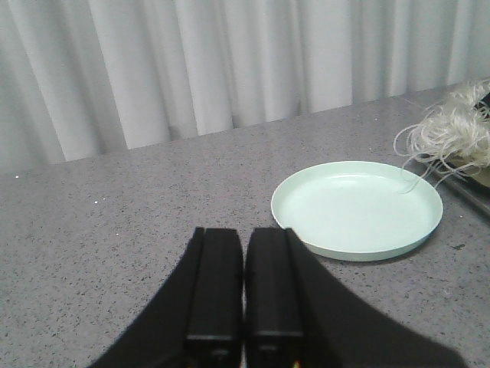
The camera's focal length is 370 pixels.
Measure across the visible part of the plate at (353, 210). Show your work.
Real size ≈ 17.8 cm
Edge pixels: (272, 211), (442, 211)
Apparent size = 442 − 272 = 170 px
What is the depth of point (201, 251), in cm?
10.1
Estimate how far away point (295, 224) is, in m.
0.429
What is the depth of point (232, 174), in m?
0.566
